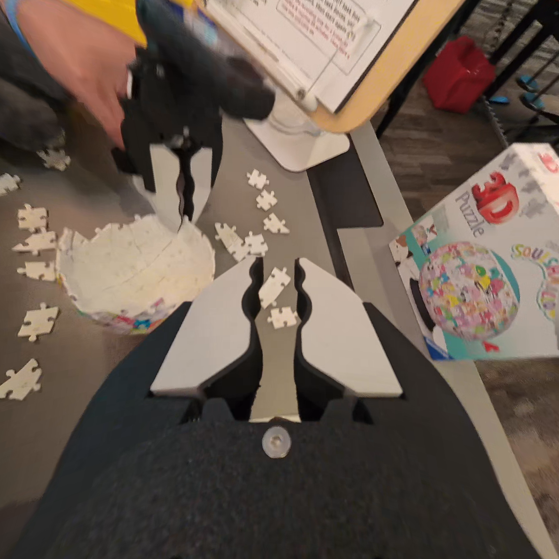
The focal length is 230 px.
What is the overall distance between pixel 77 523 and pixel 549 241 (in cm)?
32.3

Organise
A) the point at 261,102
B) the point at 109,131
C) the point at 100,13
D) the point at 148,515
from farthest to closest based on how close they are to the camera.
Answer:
the point at 100,13
the point at 109,131
the point at 261,102
the point at 148,515

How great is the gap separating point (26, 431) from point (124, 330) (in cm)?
14.4

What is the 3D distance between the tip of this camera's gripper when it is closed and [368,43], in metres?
0.275

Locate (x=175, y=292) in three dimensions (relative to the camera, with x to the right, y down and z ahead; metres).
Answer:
(-0.107, 0.014, 0.241)

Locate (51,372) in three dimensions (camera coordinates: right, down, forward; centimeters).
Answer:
(-23.3, 9.5, 24.0)

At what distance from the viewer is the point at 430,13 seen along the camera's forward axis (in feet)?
0.716

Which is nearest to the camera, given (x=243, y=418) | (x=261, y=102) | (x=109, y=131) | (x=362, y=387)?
(x=362, y=387)

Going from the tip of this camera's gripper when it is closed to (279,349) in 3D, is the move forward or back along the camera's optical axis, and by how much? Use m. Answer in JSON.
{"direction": "forward", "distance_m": 0.153}

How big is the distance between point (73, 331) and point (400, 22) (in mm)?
464

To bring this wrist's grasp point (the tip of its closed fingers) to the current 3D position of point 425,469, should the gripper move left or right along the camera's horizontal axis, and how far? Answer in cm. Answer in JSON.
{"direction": "right", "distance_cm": 2.9}

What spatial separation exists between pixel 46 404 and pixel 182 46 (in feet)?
1.077

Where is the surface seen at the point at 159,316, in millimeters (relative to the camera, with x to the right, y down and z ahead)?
(-101, 31, 197)

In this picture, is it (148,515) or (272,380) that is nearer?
(148,515)

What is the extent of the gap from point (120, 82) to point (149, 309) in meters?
0.192

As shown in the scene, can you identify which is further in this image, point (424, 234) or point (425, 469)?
point (424, 234)

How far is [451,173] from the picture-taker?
5.275 feet

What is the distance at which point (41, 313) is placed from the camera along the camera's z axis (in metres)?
0.255

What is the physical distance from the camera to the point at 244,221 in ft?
1.158

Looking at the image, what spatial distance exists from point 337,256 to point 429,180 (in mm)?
1595

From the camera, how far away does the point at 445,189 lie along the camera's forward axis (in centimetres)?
153.8

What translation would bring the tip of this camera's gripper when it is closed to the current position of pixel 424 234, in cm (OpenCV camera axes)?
(20.0, -5.1, 18.0)

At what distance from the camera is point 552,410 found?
3.652 feet

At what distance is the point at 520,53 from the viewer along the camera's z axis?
1.752 metres

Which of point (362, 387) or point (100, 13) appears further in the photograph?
point (100, 13)

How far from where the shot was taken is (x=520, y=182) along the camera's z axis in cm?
21.8

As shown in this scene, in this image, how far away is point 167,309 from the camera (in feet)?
0.661
